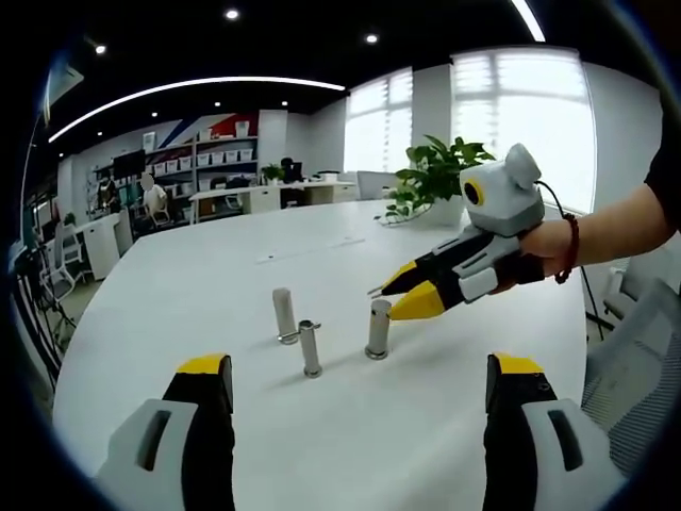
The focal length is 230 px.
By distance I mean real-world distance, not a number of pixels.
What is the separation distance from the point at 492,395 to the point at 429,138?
0.902m

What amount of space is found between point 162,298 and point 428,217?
35.25 inches

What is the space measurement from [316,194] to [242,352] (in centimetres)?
371.9

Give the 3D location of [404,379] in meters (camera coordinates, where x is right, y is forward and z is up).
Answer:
(0.050, 0.198, -0.119)

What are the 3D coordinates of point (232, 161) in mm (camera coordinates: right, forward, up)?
(-2777, 4251, 2240)

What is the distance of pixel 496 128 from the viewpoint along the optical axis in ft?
6.055

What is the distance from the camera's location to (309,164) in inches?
222.88

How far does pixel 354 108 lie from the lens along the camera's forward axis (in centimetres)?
389.0

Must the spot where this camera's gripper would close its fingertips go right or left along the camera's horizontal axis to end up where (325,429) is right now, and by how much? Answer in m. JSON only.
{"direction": "left", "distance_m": 0.027}

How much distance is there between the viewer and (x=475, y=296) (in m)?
0.169

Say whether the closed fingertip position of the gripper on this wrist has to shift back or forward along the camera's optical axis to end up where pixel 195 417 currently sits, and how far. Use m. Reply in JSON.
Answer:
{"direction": "back", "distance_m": 0.067}

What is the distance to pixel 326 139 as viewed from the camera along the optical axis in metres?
4.909

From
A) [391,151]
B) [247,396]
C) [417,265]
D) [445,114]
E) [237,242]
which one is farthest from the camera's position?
[391,151]

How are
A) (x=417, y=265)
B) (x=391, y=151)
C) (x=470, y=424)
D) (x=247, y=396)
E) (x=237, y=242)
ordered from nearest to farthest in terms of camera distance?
(x=470, y=424), (x=247, y=396), (x=417, y=265), (x=237, y=242), (x=391, y=151)

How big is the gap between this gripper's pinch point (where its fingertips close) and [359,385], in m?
0.099

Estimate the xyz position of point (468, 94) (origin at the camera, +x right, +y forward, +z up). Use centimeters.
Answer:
(141.4, 196.1, 204.4)

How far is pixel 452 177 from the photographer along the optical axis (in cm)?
71.6

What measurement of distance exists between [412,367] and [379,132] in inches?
158.61

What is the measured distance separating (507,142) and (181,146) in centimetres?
592.3

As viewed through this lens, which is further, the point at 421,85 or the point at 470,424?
the point at 421,85

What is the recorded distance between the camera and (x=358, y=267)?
446 millimetres

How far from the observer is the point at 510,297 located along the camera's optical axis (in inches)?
13.34

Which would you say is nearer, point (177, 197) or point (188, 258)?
point (188, 258)

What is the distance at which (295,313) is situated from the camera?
0.977 feet

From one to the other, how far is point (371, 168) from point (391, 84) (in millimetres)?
1638

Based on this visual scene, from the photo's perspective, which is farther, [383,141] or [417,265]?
[383,141]

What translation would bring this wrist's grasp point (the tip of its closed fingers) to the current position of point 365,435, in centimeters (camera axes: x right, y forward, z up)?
(0.5, 2.5, -8.3)
